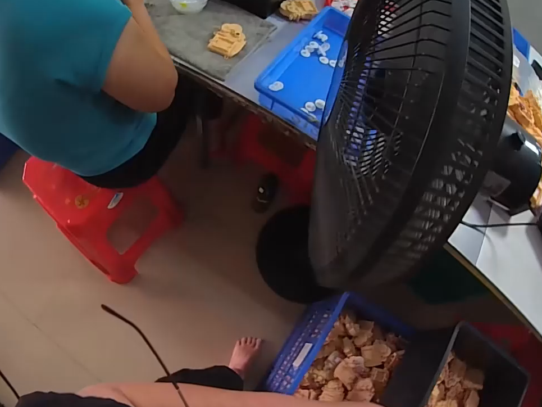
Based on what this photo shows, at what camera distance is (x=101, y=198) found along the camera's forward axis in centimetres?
82.0

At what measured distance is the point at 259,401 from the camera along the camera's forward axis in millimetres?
286

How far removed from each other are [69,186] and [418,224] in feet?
2.812

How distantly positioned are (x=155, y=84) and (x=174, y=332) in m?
0.919

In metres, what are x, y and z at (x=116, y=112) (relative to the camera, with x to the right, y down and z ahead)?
(-0.262, -0.166, 0.547)

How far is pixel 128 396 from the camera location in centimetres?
27.6

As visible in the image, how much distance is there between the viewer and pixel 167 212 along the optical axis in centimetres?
113.7

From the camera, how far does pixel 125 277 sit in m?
1.146

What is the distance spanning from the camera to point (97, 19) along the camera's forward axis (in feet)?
1.193

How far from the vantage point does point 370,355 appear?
97.8 centimetres

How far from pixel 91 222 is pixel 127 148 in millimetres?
282

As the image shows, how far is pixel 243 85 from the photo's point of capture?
0.690 meters

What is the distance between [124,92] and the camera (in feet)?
1.598

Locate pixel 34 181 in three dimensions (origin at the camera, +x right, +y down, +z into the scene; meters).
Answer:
(-0.642, -0.076, 0.788)

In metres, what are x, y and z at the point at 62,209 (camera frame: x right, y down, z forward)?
(-0.536, 0.006, 0.781)
